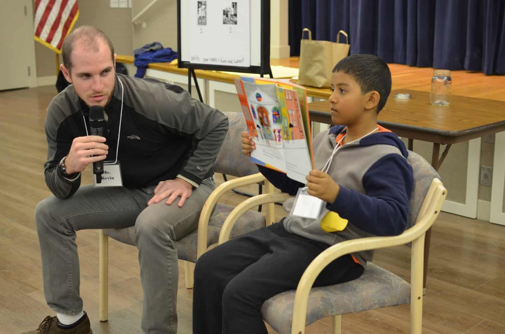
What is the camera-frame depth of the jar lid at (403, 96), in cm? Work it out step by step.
Edges: (394, 96), (411, 96)
Actual size parallel to the image plane ≈ 7.9 cm
Apparent size = 411 − 394 = 17 px
Focal length ≈ 620 px
Distance from the camera = focal length × actual size ÷ apparent size = 620 × 7.9 ÷ 17 = 288.1 cm
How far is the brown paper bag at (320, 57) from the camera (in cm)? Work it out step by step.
Edges: (306, 27), (306, 86)
Actual size parallel to the image plane ≈ 32.3 cm
Apparent size = 86 − 27 = 59 px
Distance from the camera = focal length × actual size ÷ apparent size = 620 × 32.3 ÷ 59 = 339.4 cm
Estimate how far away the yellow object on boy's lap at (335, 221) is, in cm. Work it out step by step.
Edges: (323, 217), (343, 230)
Actual size parallel to the image plane ≈ 5.4 cm
Apparent size = √((343 − 323)² + (230 − 217)²) = 24 px
Distance from the camera = focal length × actual size ÷ apparent size = 620 × 5.4 ÷ 24 = 139.5 cm
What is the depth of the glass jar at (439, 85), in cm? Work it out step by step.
Edges: (442, 69), (440, 105)
Actual size parallel to the image plane ≈ 15.6 cm
Apparent size = √((442 − 440)² + (105 − 69)²) = 36 px
Distance from the camera = focal length × actual size ÷ apparent size = 620 × 15.6 ÷ 36 = 268.7 cm
